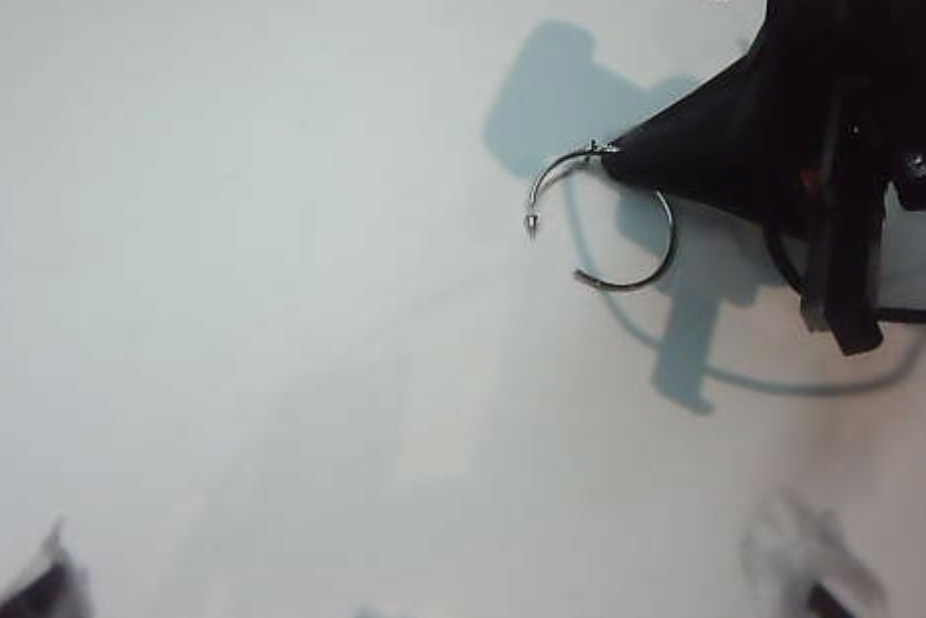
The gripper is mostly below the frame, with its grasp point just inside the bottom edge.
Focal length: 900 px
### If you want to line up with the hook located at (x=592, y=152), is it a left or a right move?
right

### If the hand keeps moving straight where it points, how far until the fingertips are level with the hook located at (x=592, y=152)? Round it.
~24 cm

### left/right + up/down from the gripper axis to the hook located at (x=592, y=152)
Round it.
right 4 cm, down 5 cm

